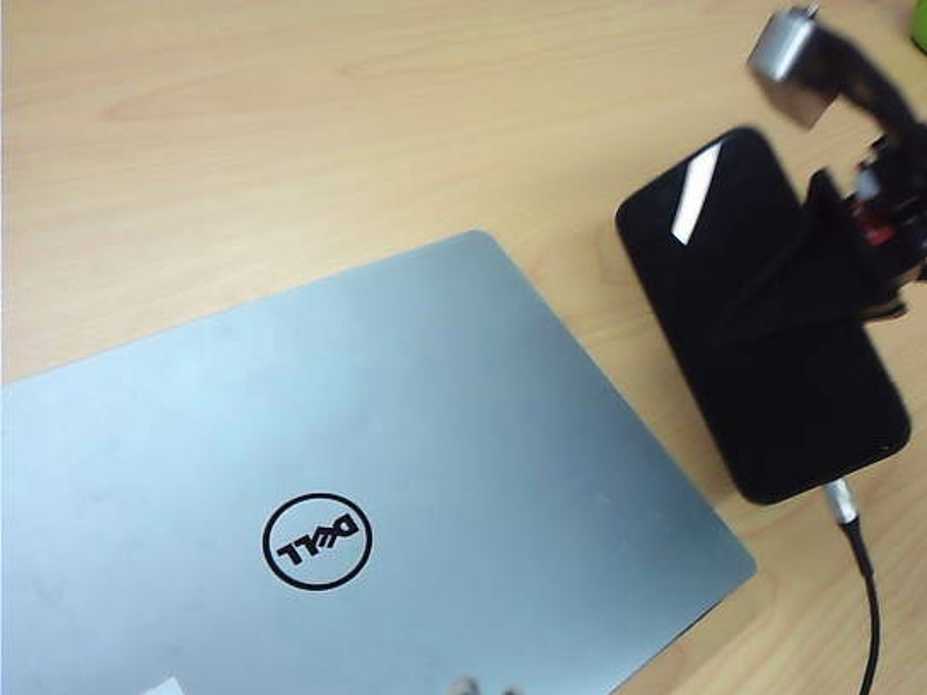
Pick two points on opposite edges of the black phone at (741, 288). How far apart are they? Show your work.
Actual span: about 16.9 cm
Opposite edges: (679, 164), (836, 478)
Span in pixels = sqrt((836 - 679)^2 + (478 - 164)^2) = 351 px
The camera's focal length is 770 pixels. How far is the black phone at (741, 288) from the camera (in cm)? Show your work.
Depth = focal length * actual span / span in pixels = 770 * 16.9 / 351 = 37.1 cm
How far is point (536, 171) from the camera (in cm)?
48.9
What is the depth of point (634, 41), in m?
0.605
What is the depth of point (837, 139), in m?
0.623
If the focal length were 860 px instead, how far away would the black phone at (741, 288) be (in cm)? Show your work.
Depth = focal length * actual span / span in pixels = 860 * 16.9 / 351 = 41.4 cm
